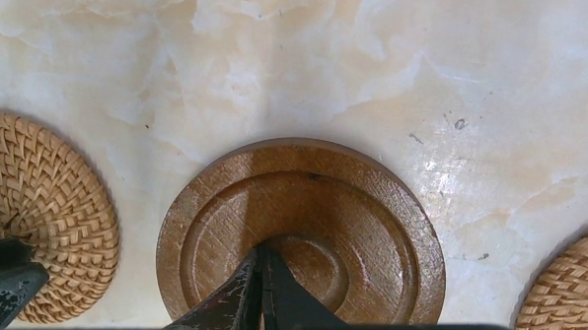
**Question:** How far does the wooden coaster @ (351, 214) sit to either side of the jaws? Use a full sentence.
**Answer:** The off-center distance of the wooden coaster @ (351, 214) from the gripper centerline is 3.2 centimetres to the right.

